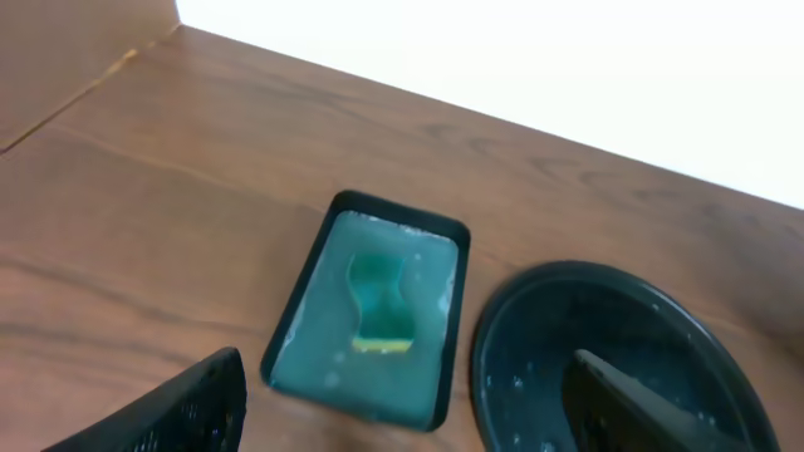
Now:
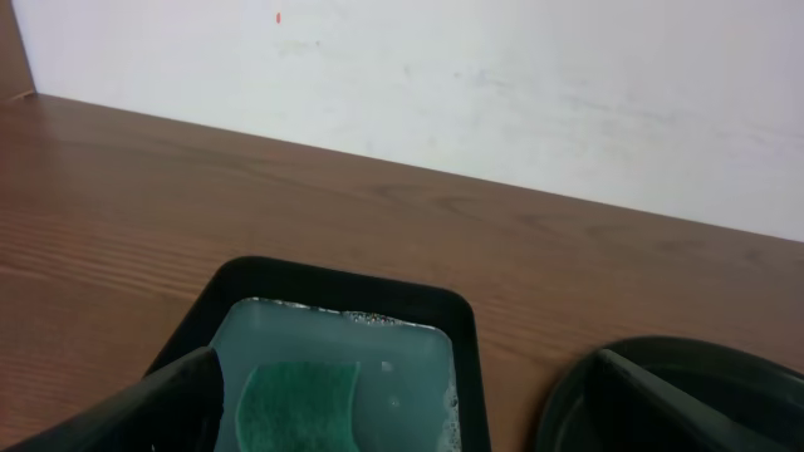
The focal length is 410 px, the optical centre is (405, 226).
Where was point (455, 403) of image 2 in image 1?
[452, 282]
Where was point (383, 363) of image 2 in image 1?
[416, 254]
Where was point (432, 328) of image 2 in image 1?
[448, 239]
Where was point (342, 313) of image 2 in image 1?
[398, 225]
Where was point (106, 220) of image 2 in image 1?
[257, 149]
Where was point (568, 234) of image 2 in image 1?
[563, 178]
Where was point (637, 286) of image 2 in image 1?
[597, 225]
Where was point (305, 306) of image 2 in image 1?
[378, 219]
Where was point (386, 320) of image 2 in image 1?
[422, 232]
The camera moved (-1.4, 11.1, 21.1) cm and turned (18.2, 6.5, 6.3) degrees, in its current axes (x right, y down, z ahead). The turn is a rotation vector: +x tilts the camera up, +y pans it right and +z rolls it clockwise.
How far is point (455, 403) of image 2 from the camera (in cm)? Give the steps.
Match in image 1: (452, 282)
Lens distortion: small
Corrected for the turn = (452, 282) rotated by (-18.2, -6.5, -6.3) degrees = (421, 421)
Parallax in x = 421 - 455 = -34 px
Pixels from centre = 421 - 405 = 16 px
Depth = (focal length * move right - pixels from centre * move ahead) / parallax = (410 * (-1.4) - 16 * 21.1) / (-34) = (-574 - 337.6) / (-34) = -911.6 / (-34) = 26.8 cm
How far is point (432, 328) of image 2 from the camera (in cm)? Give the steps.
Match in image 1: (448, 239)
Lens distortion: small
Corrected for the turn = (448, 239) rotated by (-18.2, -6.5, -6.3) degrees = (411, 372)
Parallax in y = 372 - 328 = 44 px
Pixels from centre = 372 - 226 = 146 px
Depth = (focal length * move down - pixels from centre * move ahead) / parallax = (410 * 11.1 - 146 * 21.1) / 44 = (4551 - 3080.6) / 44 = 1470.4 / 44 = 33.4 cm
